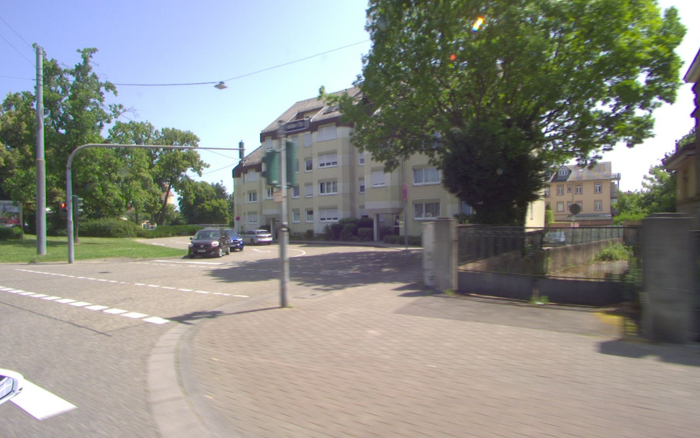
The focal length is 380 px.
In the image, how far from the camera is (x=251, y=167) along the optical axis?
50528 millimetres

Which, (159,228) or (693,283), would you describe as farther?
(159,228)

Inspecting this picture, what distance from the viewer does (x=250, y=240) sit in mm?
35339

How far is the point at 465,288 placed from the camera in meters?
7.86

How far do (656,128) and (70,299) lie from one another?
2024cm

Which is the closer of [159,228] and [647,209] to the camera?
[647,209]

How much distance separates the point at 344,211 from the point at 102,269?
2479 cm

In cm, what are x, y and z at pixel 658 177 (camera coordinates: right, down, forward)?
(3530, -457, 4268)

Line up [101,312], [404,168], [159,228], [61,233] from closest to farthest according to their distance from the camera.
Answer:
1. [101,312]
2. [404,168]
3. [61,233]
4. [159,228]

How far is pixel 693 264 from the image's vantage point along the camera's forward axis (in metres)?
4.26

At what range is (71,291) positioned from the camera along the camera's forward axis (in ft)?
31.9

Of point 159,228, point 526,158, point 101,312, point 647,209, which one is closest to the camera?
point 101,312

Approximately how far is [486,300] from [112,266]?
51.9 ft

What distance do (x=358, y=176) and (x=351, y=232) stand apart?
7181 millimetres

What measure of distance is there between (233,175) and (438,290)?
51113 mm

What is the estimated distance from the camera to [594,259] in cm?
2409

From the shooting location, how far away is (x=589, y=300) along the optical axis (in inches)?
260

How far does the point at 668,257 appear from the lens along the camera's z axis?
440 cm

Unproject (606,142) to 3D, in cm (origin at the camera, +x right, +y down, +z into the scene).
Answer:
(1085, -312, 1584)

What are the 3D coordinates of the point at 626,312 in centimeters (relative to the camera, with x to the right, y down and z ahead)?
(460, 149, 615)

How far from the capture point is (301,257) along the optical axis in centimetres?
2031

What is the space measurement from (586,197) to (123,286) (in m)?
86.6

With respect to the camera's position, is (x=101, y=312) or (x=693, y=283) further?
(x=101, y=312)
